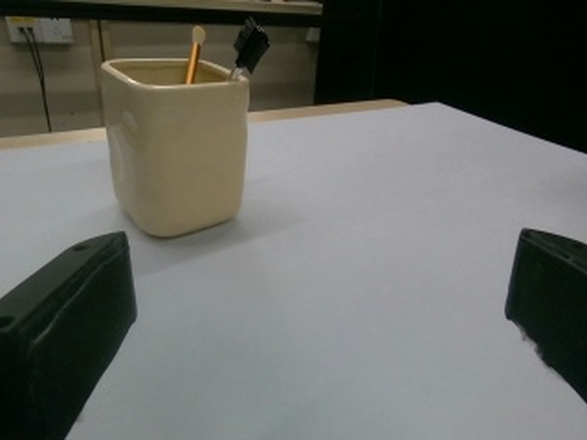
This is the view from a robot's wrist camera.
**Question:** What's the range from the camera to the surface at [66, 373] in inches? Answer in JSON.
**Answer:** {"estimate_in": 2.5}

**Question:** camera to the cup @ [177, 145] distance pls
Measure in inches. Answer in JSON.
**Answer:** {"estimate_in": 9.8}

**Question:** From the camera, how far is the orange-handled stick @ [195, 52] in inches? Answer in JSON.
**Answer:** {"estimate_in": 11.9}

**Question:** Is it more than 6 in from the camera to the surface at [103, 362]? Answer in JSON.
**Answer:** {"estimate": false}

